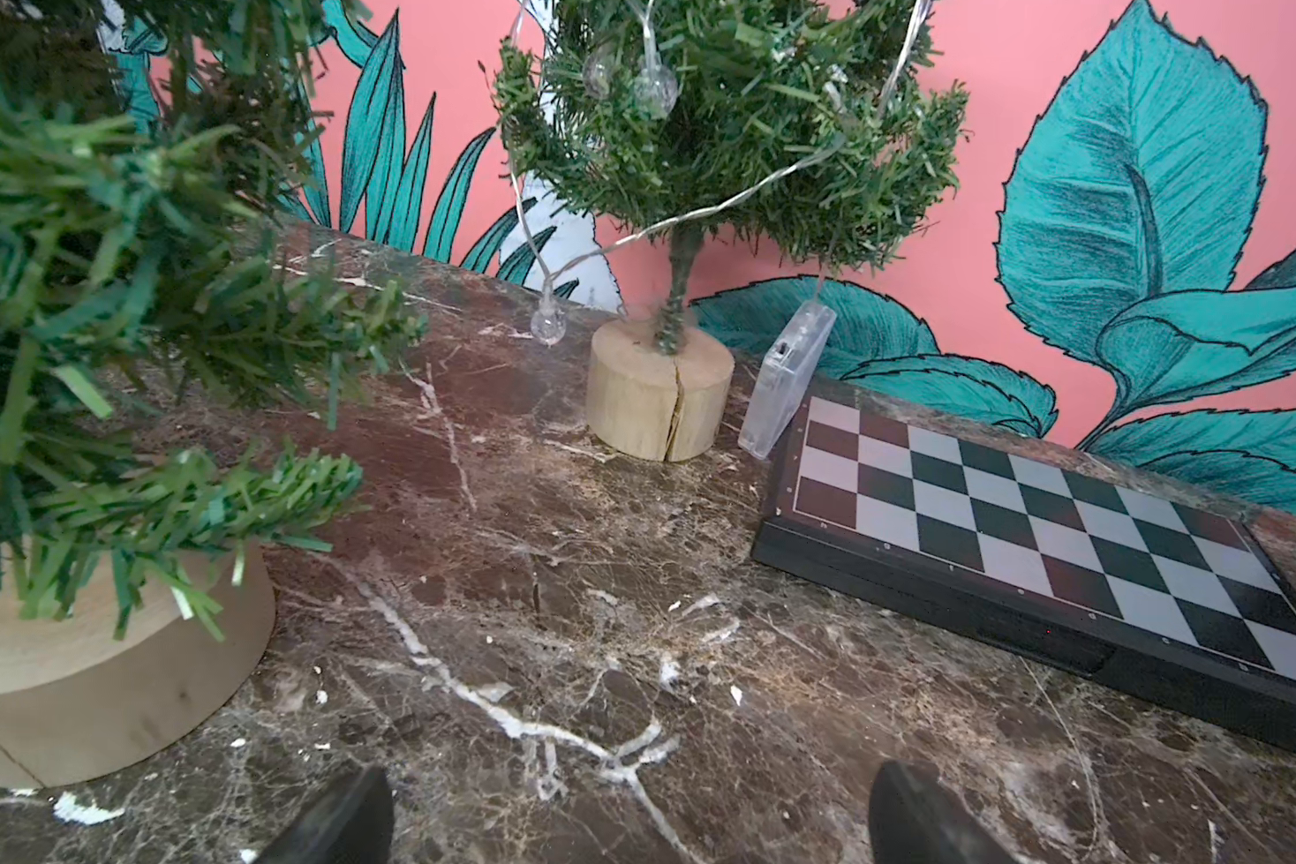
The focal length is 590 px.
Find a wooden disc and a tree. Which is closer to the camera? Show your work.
Wooden disc: at (655, 395), depth ≈ 35.5 cm
Tree: at (796, 64), depth ≈ 21.1 cm
Compare the depths: 21.1 < 35.5
Closer: tree
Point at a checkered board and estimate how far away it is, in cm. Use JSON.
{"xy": [1119, 553], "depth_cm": 32.2}
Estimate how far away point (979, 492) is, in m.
0.349
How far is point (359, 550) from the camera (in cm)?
28.9
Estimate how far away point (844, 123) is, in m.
0.228
